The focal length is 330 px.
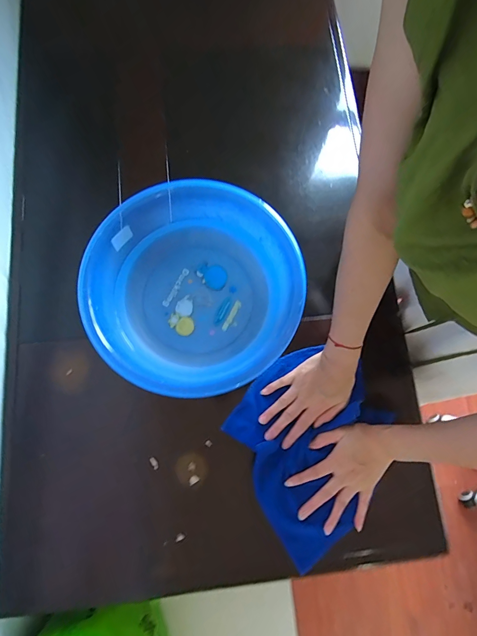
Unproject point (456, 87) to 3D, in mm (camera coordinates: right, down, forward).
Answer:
(146, -154, 224)

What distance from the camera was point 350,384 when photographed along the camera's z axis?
53.7cm

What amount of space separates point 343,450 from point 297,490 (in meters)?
0.095

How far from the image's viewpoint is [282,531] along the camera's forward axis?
1.664 ft

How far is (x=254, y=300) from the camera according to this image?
0.579m

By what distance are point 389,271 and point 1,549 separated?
695 mm

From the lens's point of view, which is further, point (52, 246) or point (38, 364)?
point (52, 246)

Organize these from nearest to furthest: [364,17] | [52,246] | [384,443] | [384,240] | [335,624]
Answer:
[384,240] < [384,443] < [52,246] < [364,17] < [335,624]

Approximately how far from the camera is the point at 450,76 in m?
0.223

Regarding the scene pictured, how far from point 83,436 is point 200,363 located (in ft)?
0.789

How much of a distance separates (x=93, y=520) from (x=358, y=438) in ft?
1.445

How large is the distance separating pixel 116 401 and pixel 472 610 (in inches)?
54.55

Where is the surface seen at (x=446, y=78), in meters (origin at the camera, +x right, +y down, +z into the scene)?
(0.140, -0.162, 0.226)

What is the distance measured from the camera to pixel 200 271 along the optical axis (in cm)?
58.8

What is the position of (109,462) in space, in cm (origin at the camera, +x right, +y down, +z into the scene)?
(-22.1, 24.6, 57.0)

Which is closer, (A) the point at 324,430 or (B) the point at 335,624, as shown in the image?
(A) the point at 324,430

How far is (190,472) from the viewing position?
0.532 metres

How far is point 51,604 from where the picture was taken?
48.1cm

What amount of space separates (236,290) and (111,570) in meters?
0.476

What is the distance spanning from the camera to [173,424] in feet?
2.011

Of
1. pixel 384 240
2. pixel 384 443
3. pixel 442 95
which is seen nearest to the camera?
pixel 442 95

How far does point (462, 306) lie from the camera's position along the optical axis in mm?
294
